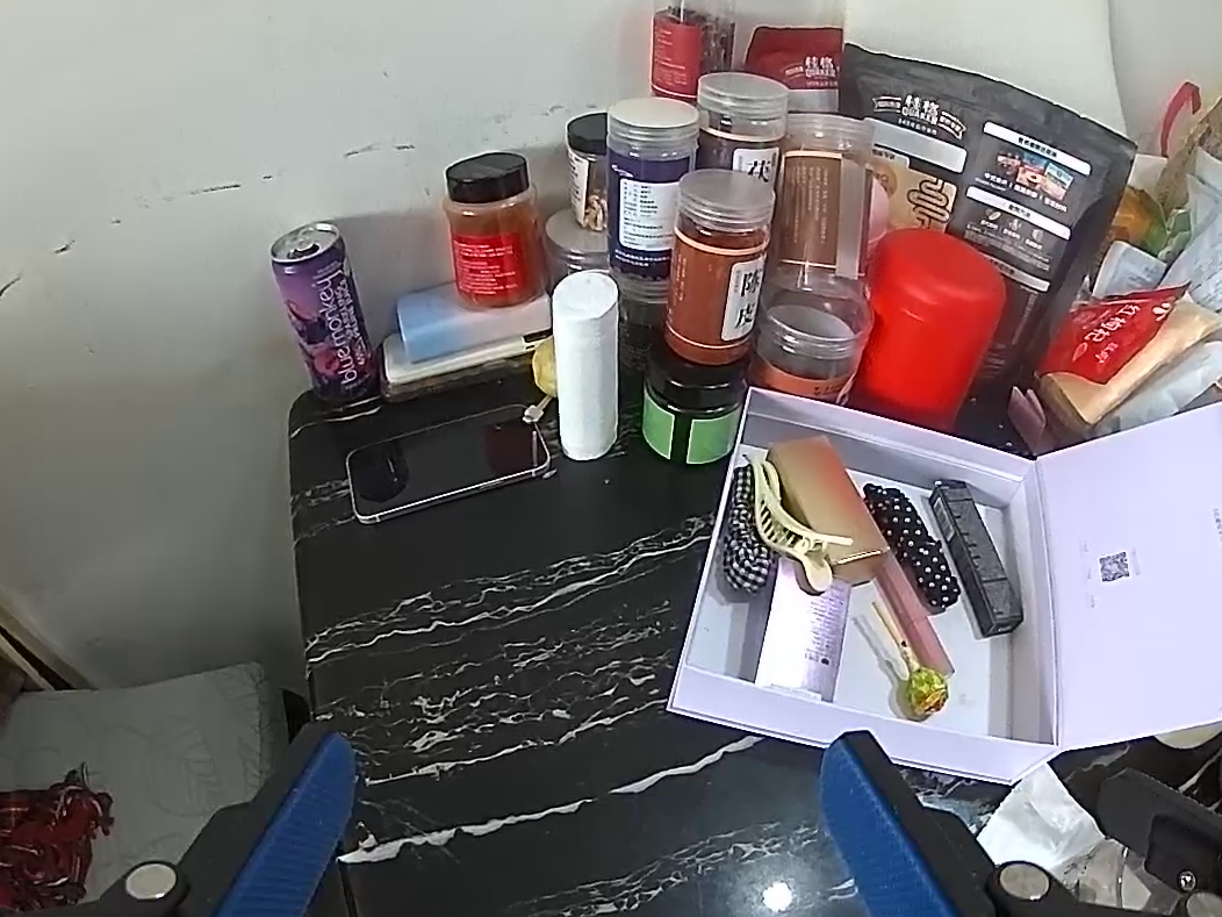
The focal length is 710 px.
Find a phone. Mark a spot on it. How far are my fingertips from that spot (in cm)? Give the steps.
Where the fingertips would meet: at (579, 726), depth: about 13.1 cm
Phone: at (411, 471), depth: about 50.6 cm
Forward = object depth - fingertip depth = 50.6 - 13.1 = 37.5 cm
Right of the fingertips: about -12.2 cm
Down from the fingertips: about -8.5 cm
Distance = sqrt(forward^2 + right^2 + down^2) = sqrt(37.5^2 + (-12.2)^2 + (-8.5)^2) = 40.3 cm
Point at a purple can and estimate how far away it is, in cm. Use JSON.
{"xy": [308, 260], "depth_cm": 44.7}
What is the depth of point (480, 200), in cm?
45.0
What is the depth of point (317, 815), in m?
0.09
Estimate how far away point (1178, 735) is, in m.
0.34
